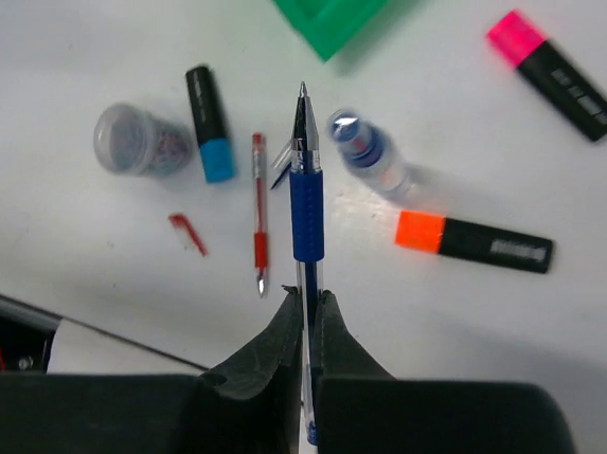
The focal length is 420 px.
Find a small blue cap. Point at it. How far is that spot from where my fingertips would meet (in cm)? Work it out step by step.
Where the fingertips would meet: at (311, 304), depth ≈ 14.9 cm
Small blue cap: at (216, 153), depth ≈ 35.0 cm
Ahead = object depth - fingertip depth = 35.0 - 14.9 = 20.1 cm
Right of the fingertips ≈ -8.8 cm
Down from the fingertips ≈ -10.1 cm
Total distance = √(ahead² + right² + down²) = √(20.1² + (-8.8)² + (-10.1)²) = 24.2 cm
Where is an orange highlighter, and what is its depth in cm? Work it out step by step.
Location: (440, 235)
Edge pixels: (398, 226), (551, 259)
Apparent size = √((551 - 398)² + (259 - 226)²) = 157 px
Physical size ≈ 10.3 cm
Distance = focal length × physical size / apparent size = 420 × 10.3 / 157 = 27.6 cm
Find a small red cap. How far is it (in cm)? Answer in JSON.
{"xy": [515, 36], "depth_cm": 27.7}
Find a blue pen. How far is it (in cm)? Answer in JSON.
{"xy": [305, 169], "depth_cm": 12.6}
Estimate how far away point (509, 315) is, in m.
0.289
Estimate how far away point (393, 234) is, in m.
0.316
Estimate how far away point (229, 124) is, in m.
0.362
